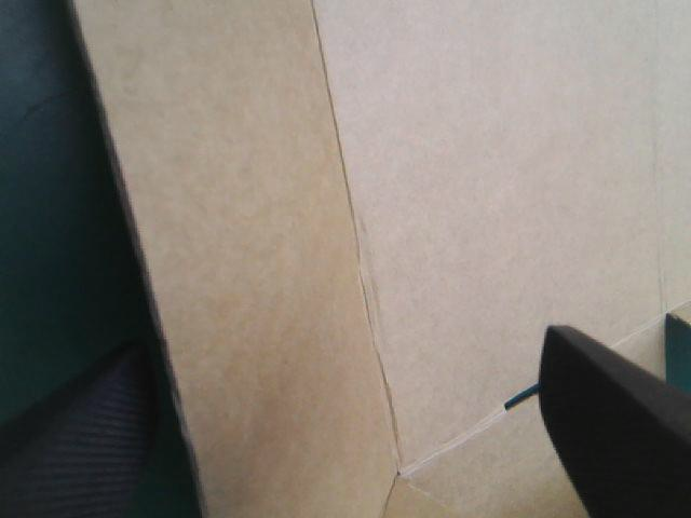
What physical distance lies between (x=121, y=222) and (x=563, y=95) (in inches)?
7.32

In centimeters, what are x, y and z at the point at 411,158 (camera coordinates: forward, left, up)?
(20.3, -2.7, 2.8)

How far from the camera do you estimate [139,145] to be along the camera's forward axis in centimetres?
9.2

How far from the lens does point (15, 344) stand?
0.147 m

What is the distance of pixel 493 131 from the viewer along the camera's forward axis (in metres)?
0.218

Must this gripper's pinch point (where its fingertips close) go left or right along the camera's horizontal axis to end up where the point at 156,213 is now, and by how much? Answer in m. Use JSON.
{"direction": "left", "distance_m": 0.034}

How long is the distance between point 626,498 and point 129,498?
0.297 ft

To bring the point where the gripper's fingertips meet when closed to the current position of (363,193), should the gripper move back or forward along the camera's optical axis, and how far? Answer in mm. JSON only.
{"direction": "forward", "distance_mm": 75}

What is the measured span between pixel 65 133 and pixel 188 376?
0.083m

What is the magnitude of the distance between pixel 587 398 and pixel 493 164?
0.136 metres

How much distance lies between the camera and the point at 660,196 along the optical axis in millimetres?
274

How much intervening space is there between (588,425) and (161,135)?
9.5 cm

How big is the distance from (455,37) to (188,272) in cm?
14.8

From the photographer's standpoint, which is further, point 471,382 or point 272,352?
point 471,382

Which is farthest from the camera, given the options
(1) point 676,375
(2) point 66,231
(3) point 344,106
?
(1) point 676,375

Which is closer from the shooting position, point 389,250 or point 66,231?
point 66,231

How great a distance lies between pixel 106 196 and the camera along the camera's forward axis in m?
0.151

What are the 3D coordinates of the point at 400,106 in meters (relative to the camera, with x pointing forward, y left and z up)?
(0.196, -0.022, 0.046)

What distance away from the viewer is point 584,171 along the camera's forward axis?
0.804ft

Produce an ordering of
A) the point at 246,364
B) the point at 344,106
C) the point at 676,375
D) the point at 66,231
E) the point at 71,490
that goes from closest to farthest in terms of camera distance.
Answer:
the point at 71,490
the point at 246,364
the point at 66,231
the point at 344,106
the point at 676,375

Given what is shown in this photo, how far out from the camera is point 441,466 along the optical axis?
0.229 metres

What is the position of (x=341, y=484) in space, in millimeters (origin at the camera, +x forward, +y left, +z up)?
(168, 0, -78)

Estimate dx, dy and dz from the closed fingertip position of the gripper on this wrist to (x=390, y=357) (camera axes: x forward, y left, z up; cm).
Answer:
(8.9, -1.8, -1.7)

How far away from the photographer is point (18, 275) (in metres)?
0.144

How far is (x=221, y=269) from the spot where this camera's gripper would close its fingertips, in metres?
0.036

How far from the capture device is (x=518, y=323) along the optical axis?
0.786 ft

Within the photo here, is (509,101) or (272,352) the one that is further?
(509,101)
